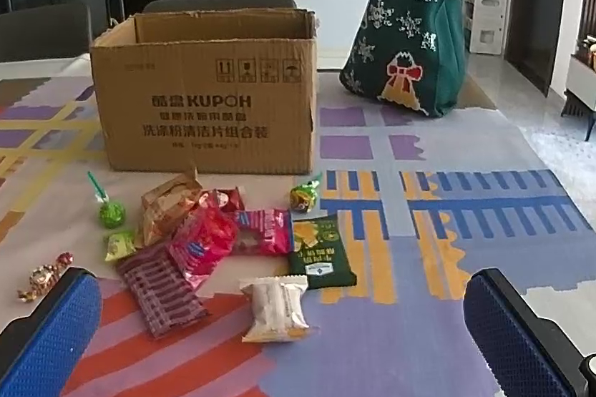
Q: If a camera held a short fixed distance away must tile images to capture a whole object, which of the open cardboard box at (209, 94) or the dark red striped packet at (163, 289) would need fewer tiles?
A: the dark red striped packet
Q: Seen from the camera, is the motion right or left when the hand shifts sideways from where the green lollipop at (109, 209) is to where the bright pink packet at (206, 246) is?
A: right
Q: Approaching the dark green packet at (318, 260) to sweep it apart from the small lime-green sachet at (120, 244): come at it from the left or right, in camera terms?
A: left
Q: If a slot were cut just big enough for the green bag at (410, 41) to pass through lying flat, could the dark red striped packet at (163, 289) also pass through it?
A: yes
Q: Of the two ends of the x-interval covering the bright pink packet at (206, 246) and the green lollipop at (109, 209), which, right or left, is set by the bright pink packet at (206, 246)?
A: right
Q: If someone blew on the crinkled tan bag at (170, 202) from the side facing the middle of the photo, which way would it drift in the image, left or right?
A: left
